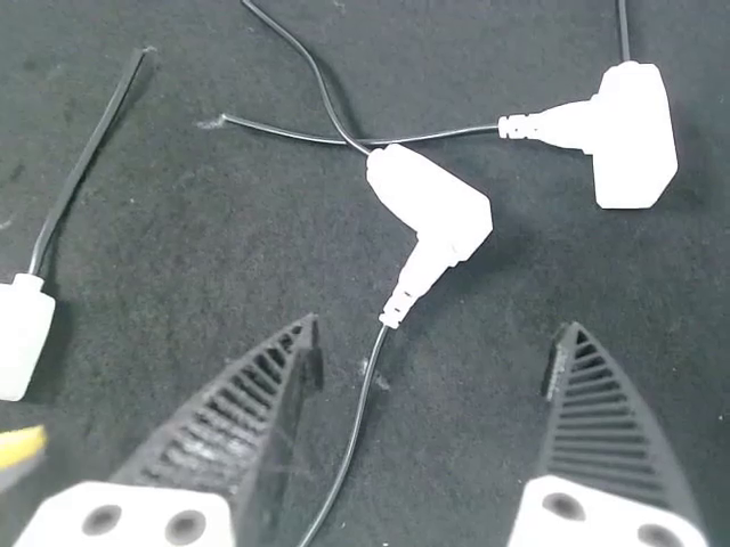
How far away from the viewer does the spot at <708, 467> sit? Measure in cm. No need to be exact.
approx. 18 cm
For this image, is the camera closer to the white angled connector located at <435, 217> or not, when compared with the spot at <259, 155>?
yes
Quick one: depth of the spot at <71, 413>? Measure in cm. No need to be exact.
approx. 23 cm
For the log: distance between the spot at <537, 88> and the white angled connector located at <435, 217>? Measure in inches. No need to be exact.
approx. 3 in
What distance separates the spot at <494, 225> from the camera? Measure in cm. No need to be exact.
approx. 22 cm
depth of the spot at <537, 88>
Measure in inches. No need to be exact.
approx. 9 in
